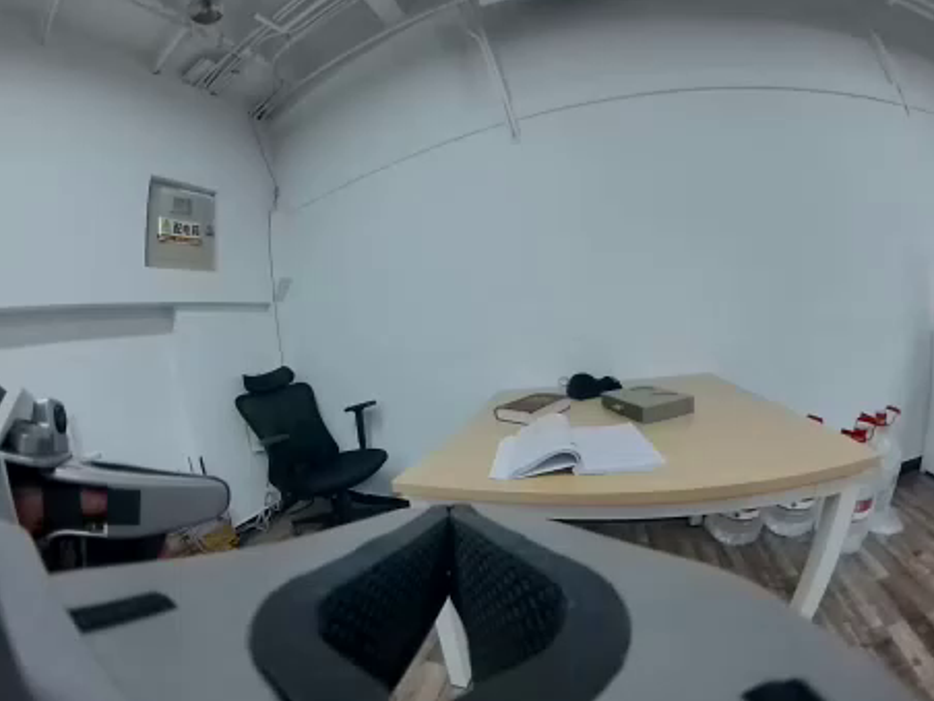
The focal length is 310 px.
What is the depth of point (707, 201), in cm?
110.5
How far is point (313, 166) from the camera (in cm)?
186.2
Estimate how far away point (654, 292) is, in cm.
125.1
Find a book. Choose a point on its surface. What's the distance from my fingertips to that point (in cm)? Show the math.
Where the fingertips would meet: at (434, 505), depth ≈ 10.7 cm
Book: at (544, 447), depth ≈ 61.4 cm
Ahead = object depth - fingertip depth = 61.4 - 10.7 = 50.7 cm
Right of the fingertips ≈ 19.4 cm
Down from the fingertips ≈ 13.0 cm
Distance = √(ahead² + right² + down²) = √(50.7² + 19.4² + 13.0²) = 55.8 cm
